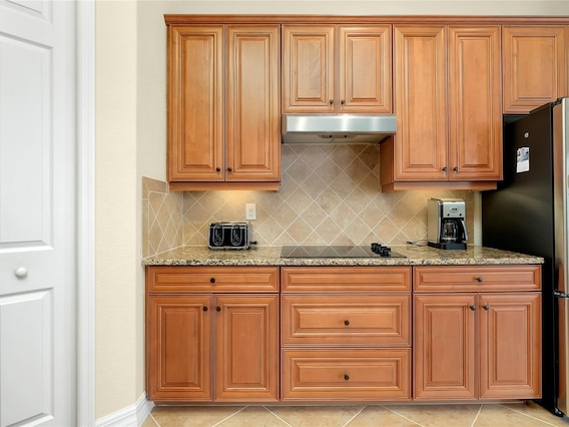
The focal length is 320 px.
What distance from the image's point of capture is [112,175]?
173cm

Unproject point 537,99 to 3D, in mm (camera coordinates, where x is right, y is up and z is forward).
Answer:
(1685, 757, 2095)

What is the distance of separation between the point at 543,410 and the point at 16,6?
351cm

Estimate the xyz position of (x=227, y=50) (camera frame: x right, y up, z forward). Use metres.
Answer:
(-0.37, 1.07, 2.15)

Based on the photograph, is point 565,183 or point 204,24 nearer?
point 565,183

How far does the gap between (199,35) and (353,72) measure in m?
1.04

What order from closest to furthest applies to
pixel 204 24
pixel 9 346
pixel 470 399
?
pixel 9 346 < pixel 470 399 < pixel 204 24

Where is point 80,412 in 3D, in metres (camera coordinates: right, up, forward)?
(-1.04, -1.01, 1.69)

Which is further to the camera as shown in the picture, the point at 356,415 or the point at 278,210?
the point at 278,210

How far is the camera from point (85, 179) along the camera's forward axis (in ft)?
5.53

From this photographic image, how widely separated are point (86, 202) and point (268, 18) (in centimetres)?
158

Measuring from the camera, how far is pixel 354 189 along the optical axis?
8.20 feet

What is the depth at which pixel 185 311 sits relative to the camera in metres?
1.87

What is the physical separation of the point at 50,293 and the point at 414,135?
2266mm

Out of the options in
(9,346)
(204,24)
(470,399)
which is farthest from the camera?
(204,24)

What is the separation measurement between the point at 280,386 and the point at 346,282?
2.30ft

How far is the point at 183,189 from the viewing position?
7.26 feet

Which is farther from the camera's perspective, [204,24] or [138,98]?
[204,24]

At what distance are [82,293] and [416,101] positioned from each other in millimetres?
2261

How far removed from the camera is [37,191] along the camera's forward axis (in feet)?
5.28

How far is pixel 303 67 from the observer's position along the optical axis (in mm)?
2138

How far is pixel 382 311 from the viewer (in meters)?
1.84

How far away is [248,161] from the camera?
85.4 inches
